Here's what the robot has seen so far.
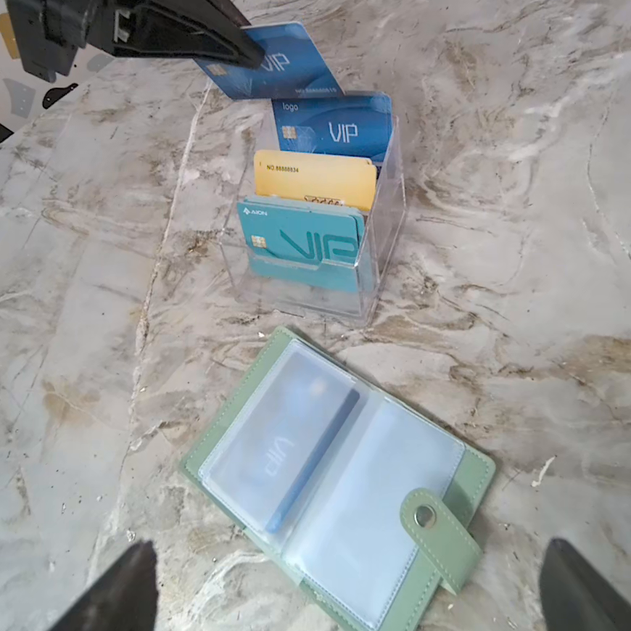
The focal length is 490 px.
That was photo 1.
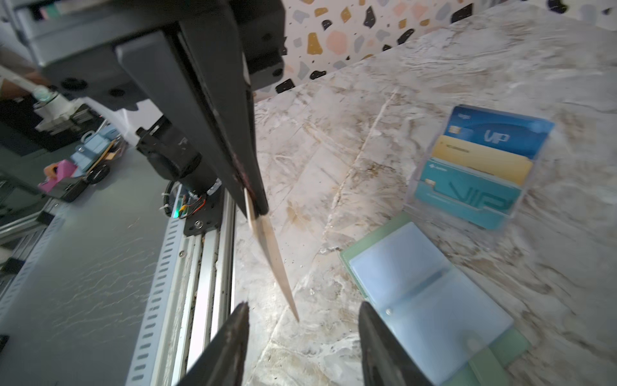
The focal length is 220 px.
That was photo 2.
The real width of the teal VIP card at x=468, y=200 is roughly 55 mm.
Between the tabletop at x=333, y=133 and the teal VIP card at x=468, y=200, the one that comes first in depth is the teal VIP card.
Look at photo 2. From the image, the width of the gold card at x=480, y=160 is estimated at 30 mm.
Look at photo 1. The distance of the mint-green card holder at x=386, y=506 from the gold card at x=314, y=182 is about 189 mm.
